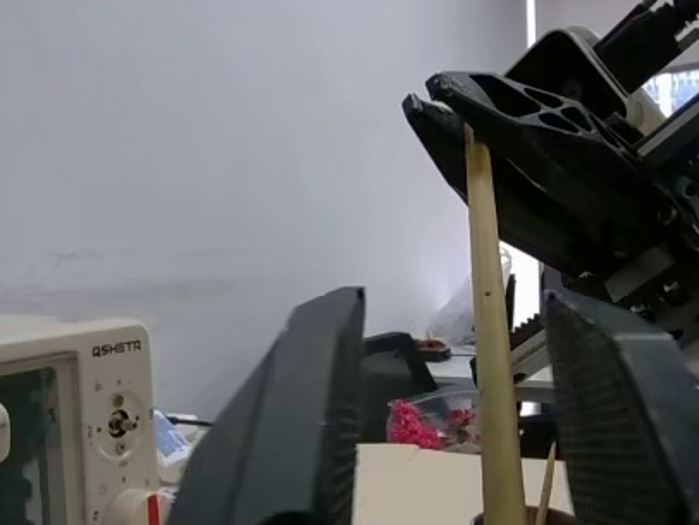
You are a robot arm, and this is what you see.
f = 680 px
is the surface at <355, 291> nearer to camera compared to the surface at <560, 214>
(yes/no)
yes
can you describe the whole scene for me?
a black gripper reaches in from the upper right and holds a long wooden stick upright, while two dark jaws frame the view from below. a cream oven with a knob sits on the left against a plain pale wall. behind them there's some clutter, including something bright pink in clear plastic.
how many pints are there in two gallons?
there are 16 pints in two gallons.
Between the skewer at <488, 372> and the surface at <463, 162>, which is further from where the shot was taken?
the surface at <463, 162>
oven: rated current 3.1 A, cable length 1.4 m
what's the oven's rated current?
3.1 A
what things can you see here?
black gripper fingers, wooden sticks, a small oven, a pale wall, a cardboard-coloured box and something bright pink in clear plastic.
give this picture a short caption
a robot gripper holds up a thin wooden stick near a small oven.
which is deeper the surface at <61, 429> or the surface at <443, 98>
the surface at <61, 429>
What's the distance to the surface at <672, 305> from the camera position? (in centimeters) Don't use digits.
nineteen centimetres
